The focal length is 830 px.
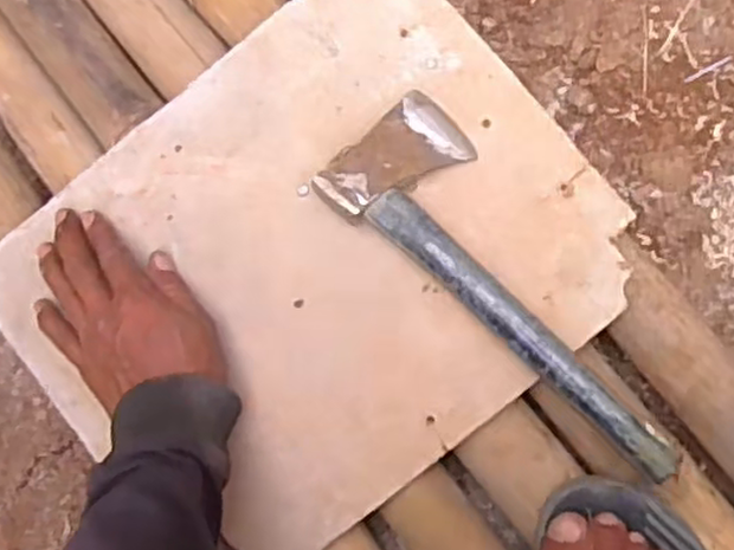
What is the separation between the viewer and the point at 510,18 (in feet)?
1.946

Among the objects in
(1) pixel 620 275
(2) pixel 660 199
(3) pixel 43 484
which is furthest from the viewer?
(3) pixel 43 484

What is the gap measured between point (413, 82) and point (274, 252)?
142 millimetres

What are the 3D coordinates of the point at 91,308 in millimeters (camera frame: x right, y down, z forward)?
(-170, 20, 516)

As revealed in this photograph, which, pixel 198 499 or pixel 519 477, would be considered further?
pixel 519 477

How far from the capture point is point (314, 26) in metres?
0.551

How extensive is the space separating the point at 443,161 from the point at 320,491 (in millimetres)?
223

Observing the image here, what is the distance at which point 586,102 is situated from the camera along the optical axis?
0.567 metres

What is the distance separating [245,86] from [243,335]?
0.167 metres

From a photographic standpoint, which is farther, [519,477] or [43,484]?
[43,484]

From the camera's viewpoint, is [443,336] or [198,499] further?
[443,336]

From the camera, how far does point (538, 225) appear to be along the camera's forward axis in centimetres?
51.4

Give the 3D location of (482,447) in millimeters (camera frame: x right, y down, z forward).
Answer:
(72, 108, 522)

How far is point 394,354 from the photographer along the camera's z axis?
52.8 centimetres

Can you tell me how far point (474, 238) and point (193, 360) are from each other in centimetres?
18.8

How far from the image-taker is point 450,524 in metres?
0.519

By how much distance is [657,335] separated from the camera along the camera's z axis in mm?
503

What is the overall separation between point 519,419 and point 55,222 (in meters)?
0.331

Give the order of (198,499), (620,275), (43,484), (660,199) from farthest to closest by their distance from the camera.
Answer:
(43,484) > (660,199) > (620,275) > (198,499)

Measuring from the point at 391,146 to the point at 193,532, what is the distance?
0.253 metres

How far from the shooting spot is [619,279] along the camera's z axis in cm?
50.4

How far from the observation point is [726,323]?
0.559 metres

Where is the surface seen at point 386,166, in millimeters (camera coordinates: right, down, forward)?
(12, -68, 516)
